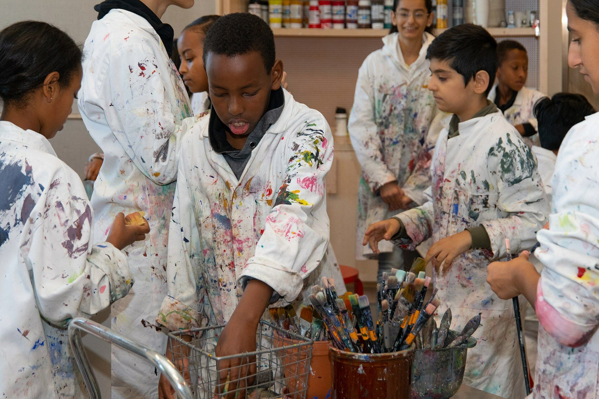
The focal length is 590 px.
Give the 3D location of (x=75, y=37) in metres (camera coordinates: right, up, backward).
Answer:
(-1.13, 0.82, -2.96)

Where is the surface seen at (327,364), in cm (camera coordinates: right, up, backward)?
(4, -26, -92)

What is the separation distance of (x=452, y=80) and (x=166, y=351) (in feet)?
3.70

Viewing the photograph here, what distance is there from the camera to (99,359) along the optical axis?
125 centimetres

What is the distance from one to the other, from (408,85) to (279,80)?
1.64m

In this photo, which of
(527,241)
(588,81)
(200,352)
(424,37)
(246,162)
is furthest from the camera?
(424,37)

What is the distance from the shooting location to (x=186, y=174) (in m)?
1.26

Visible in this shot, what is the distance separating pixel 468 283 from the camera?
5.34ft

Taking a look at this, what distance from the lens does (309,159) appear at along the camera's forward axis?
111cm

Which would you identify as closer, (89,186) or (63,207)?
(63,207)

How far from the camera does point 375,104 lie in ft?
9.24

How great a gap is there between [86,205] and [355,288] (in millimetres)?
2099

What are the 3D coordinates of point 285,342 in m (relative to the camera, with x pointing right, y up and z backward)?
(-0.02, -0.22, -0.91)

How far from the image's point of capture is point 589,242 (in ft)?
2.45

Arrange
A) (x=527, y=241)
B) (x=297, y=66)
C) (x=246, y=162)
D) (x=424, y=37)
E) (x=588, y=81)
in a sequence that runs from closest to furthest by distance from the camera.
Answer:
1. (x=588, y=81)
2. (x=246, y=162)
3. (x=527, y=241)
4. (x=424, y=37)
5. (x=297, y=66)

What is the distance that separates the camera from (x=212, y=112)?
48.6 inches

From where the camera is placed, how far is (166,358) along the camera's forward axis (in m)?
0.73

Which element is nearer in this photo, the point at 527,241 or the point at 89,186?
the point at 527,241

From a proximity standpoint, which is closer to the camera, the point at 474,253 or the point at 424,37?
the point at 474,253

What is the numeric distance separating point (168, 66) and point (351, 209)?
82.1 inches

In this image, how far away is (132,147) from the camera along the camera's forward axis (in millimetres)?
1407

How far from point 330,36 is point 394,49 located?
85 centimetres

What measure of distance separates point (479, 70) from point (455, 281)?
0.63 m
